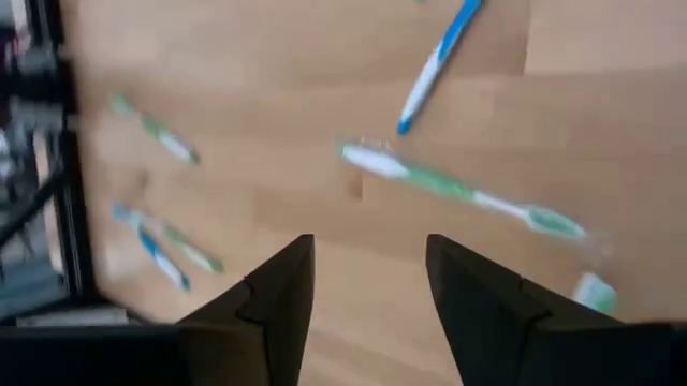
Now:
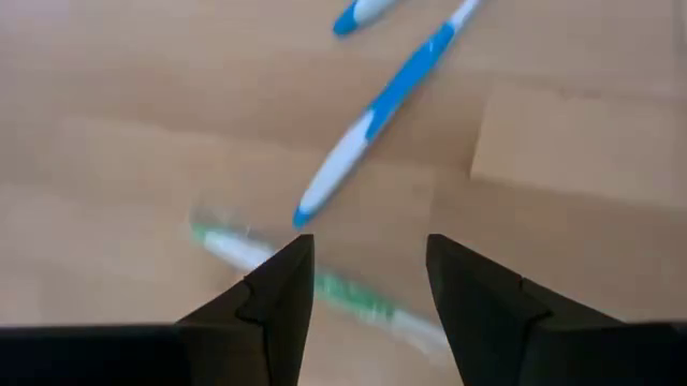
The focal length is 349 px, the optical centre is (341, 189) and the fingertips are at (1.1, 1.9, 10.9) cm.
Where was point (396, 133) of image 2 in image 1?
[462, 53]
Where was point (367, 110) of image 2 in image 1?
[439, 42]
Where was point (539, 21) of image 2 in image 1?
out of view
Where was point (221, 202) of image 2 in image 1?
[354, 128]
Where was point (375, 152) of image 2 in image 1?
[450, 70]
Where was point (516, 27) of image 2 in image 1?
out of view
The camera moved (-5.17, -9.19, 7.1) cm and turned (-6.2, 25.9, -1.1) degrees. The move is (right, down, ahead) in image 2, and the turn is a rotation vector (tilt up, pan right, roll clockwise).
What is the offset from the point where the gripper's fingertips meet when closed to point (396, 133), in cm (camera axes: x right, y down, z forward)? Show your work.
In image 1: (462, 53)
Lens distortion: small
Corrected for the turn = (462, 53) rotated by (6.2, -25.9, 1.1) degrees = (304, 16)
Disparity in y = 16 - 133 = -117 px
Pixels from centre = 16 - 189 = -173 px
Depth = (focal length × move down - pixels from centre × move ahead) / disparity = (349 × (-9.19) - (-173) × 7.1) / (-117) = (-3207.31 - (-1228.3)) / (-117) = -1979.01 / (-117) = 16.9 cm
Right of the camera = (x - centre x) × depth / focal length = (396 - 341) × 16.9 / 349 = 2.7 cm
Down from the camera = (y - centre y) × depth / focal length = (133 - 189) × 16.9 / 349 = -2.7 cm
From the fingertips = (right, down, depth) - fingertips = (2.7, -2.7, 16.9) - (1.1, 1.9, 10.9) = (1.6, -4.6, 6.0) cm
If I closed now, would that point be between the fingertips? no
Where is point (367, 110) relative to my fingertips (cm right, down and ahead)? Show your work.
In image 1: (439, 42)
Lens distortion: small
Corrected for the turn = (439, 42) rotated by (6.2, -25.9, 1.1) degrees = (282, 0)
Disparity in y = 0 - 110 = -110 px
Pixels from centre = 0 - 189 = -189 px
Depth = (focal length × move down - pixels from centre × move ahead) / disparity = (349 × (-9.19) - (-189) × 7.1) / (-110) = (-3207.31 - (-1341.9)) / (-110) = -1865.41 / (-110) = 17.0 cm
Right of the camera = (x - centre x) × depth / focal length = (367 - 341) × 17.0 / 349 = 1.3 cm
Down from the camera = (y - centre y) × depth / focal length = (110 - 189) × 17.0 / 349 = -3.8 cm
From the fingertips = (right, down, depth) - fingertips = (1.3, -3.8, 17.0) - (1.1, 1.9, 10.9) = (0.2, -5.7, 6.1) cm
If I closed now, would that point be between the fingertips? no
